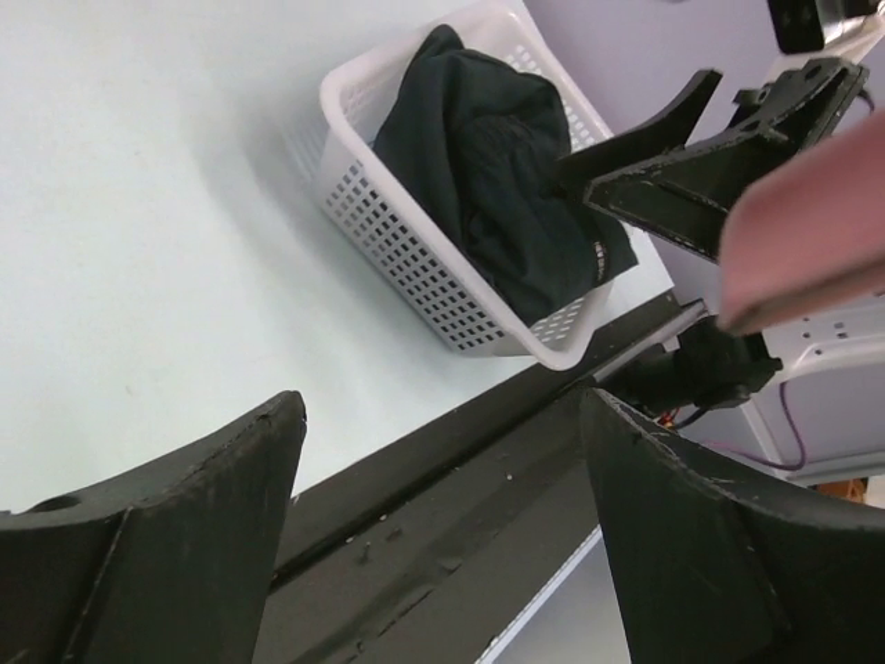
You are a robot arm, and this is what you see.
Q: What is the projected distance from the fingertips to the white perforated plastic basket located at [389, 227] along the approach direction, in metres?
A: 0.224 metres
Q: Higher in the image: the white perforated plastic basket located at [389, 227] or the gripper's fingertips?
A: the white perforated plastic basket located at [389, 227]
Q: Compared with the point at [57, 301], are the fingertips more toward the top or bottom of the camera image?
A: bottom
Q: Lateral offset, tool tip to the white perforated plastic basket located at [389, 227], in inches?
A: 1.5 inches to the left
